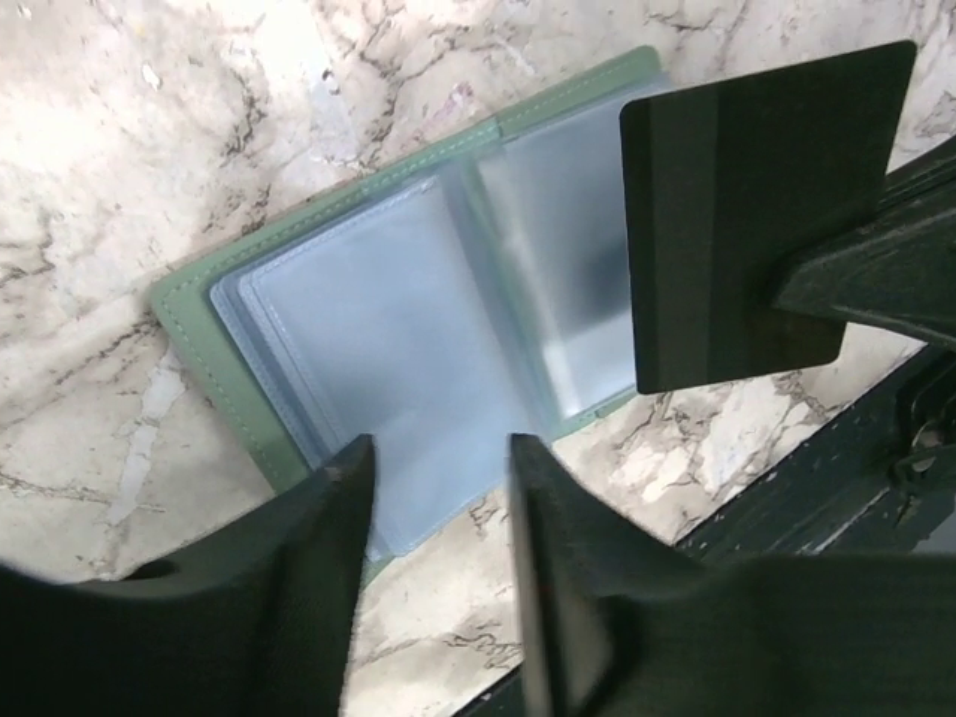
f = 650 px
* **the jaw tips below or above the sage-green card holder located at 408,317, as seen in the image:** below
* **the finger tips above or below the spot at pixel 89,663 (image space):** above
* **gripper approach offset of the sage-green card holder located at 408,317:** 1.6 inches
